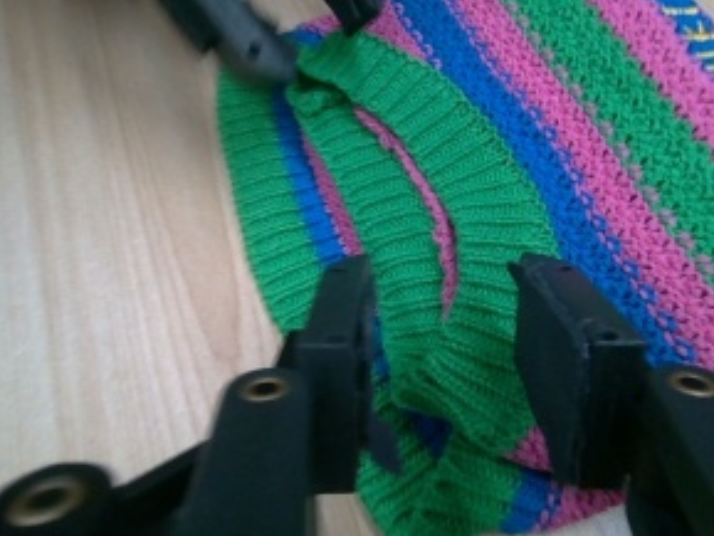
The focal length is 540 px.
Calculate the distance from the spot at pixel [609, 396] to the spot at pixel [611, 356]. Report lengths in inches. 0.2
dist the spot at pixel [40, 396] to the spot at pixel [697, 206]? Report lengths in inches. 6.3
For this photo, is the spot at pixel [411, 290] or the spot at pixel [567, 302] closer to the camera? spot at pixel [567, 302]
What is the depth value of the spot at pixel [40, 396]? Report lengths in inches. 5.1
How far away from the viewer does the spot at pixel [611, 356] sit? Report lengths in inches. 2.6
